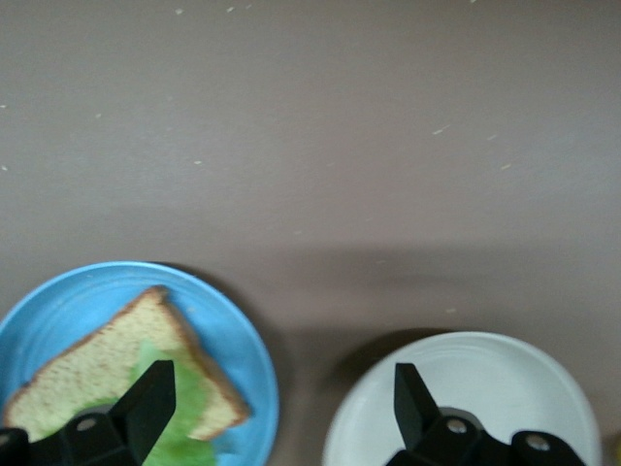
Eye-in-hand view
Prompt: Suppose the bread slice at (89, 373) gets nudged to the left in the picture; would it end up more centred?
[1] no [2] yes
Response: [1]

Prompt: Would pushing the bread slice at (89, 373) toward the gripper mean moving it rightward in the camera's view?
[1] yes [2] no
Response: [1]

